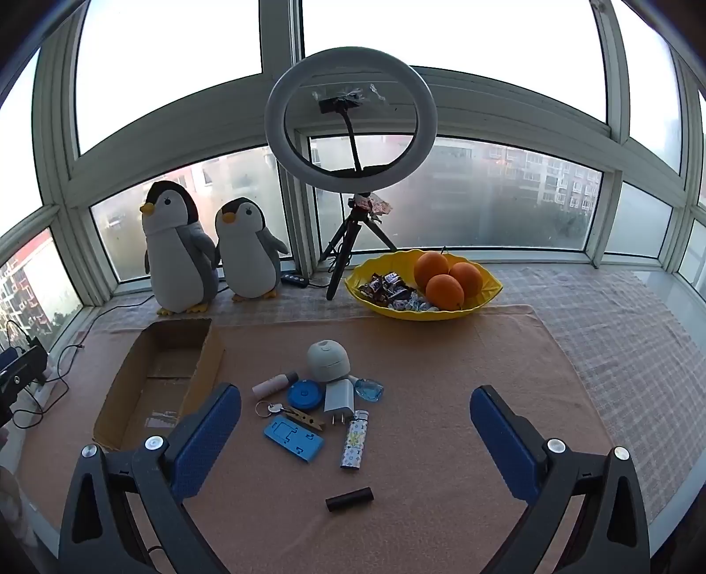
Seen from the camera, which is farther off, the spot at pixel (367, 241) or the spot at pixel (446, 369)?
Answer: It's the spot at pixel (367, 241).
Check if the spot at pixel (382, 478) is closer to camera than the spot at pixel (457, 330).
Answer: Yes.
I'd like the distance from the camera to the spot at pixel (300, 114). (Unit: inches) No need to be exact.
Answer: The spot at pixel (300, 114) sits about 15 inches away.
Camera distance of the spot at pixel (170, 113)? (Unit: inches) No need to be exact.
Answer: Roughly 14 inches from the viewpoint.
